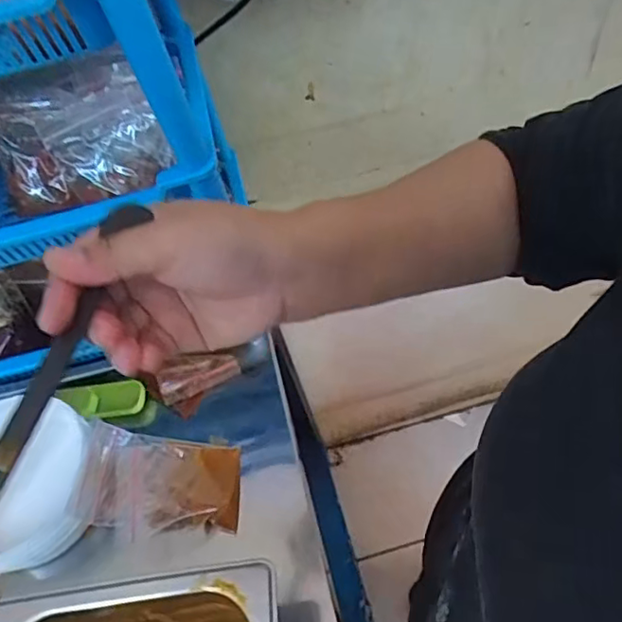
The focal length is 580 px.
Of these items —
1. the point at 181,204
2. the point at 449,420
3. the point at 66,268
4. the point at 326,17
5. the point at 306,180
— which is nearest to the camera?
the point at 66,268

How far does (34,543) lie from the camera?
451mm

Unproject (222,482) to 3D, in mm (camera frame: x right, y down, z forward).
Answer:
(-70, 138, 485)

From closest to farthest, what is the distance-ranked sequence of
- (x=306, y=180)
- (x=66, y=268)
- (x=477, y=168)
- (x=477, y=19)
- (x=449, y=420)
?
(x=66, y=268), (x=477, y=168), (x=477, y=19), (x=306, y=180), (x=449, y=420)

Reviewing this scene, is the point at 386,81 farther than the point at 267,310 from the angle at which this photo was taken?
Yes

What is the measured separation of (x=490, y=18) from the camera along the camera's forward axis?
0.56 metres

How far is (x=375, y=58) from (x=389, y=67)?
23 mm

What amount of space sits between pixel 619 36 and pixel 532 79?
10.5cm

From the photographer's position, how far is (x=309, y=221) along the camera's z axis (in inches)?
10.99

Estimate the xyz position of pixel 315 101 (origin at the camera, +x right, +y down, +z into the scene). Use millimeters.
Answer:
(6, -219, 594)

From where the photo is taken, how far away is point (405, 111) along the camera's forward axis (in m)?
0.63

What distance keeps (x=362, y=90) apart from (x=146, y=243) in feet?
1.35

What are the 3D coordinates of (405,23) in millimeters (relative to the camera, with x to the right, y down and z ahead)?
(89, -268, 522)

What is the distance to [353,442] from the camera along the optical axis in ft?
4.38

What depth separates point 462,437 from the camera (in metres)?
1.36

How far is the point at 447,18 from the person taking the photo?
535mm

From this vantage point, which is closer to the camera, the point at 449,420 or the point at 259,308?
the point at 259,308

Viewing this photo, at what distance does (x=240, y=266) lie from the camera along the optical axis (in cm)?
26.2

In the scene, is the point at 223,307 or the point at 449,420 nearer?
the point at 223,307

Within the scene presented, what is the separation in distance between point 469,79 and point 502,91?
5.1cm

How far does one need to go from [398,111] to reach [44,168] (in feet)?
1.19

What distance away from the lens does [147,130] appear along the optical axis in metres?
0.40

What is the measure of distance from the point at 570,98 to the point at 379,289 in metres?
0.52
